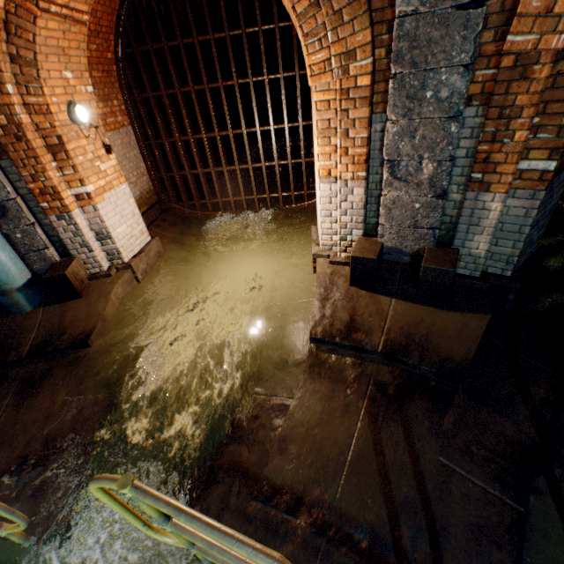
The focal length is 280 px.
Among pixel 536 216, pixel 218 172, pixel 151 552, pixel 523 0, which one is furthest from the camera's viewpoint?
pixel 218 172

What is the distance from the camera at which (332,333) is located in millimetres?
3273

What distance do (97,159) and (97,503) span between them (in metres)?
4.31

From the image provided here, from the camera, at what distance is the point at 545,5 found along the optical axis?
2057mm

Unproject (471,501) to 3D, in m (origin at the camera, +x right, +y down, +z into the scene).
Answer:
(1.36, 1.58, 2.03)

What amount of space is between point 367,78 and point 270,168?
880 centimetres

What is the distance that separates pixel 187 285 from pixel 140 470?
9.43 ft

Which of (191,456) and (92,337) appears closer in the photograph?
(191,456)

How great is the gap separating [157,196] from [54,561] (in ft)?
21.2

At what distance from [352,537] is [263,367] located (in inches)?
65.2

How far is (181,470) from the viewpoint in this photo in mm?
2762

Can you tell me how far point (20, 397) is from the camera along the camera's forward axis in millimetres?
3203

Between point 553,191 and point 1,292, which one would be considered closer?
point 553,191

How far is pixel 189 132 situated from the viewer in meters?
6.08

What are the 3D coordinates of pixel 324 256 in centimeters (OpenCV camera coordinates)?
(64, -39, 425)

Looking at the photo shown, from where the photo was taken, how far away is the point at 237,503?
2.16 metres

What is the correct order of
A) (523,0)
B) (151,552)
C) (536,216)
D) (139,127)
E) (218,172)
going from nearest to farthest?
(523,0) < (536,216) < (151,552) < (139,127) < (218,172)

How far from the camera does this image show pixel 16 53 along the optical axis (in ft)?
10.3

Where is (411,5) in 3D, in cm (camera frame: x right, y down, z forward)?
(108, -230, 235)

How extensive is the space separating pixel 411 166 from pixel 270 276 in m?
2.75

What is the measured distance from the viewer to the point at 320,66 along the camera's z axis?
2.99m

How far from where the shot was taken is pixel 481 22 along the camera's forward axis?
223cm

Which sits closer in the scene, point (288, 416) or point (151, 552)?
point (288, 416)
